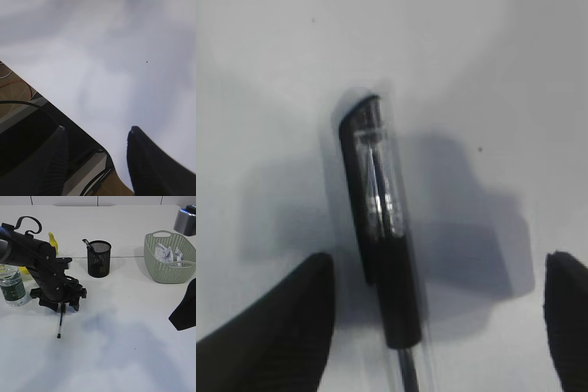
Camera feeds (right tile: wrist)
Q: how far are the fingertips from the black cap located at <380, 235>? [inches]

0.9 inches

